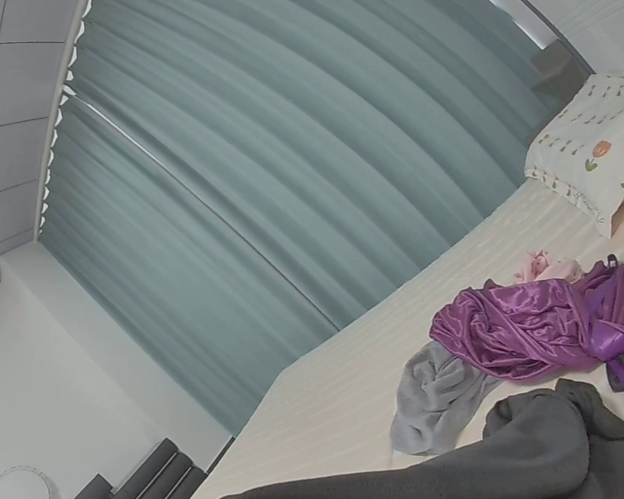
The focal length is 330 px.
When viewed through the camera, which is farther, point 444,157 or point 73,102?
point 73,102

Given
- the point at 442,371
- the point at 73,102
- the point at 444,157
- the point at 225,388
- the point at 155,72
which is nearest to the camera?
the point at 442,371

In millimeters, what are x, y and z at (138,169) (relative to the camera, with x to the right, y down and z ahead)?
(-1104, -586, 2047)

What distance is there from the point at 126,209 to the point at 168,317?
35.93 inches

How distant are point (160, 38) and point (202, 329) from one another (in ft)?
6.476

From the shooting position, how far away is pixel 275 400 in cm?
140.9

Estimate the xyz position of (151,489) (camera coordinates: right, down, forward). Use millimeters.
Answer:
(-1166, 1841, 1904)

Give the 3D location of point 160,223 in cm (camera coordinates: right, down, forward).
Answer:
(-100.8, -21.4, 214.7)

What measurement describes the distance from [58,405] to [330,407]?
103.46 inches

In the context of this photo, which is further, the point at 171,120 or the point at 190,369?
the point at 190,369

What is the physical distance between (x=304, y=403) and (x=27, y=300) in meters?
2.866

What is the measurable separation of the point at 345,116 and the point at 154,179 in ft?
4.086

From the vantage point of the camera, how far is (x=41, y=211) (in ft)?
8.280

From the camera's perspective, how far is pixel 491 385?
529 mm

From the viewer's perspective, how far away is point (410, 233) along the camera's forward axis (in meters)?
1.708

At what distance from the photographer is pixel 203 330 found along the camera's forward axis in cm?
236.1

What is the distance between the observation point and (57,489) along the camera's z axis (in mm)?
1613

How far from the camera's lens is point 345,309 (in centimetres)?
195.2

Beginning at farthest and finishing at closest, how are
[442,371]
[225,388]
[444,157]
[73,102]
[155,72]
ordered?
[225,388]
[73,102]
[155,72]
[444,157]
[442,371]

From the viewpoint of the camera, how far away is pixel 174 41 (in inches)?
66.55

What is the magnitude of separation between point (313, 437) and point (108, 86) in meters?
2.335

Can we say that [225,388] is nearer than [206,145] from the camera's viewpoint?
No

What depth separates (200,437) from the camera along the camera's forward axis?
2479mm
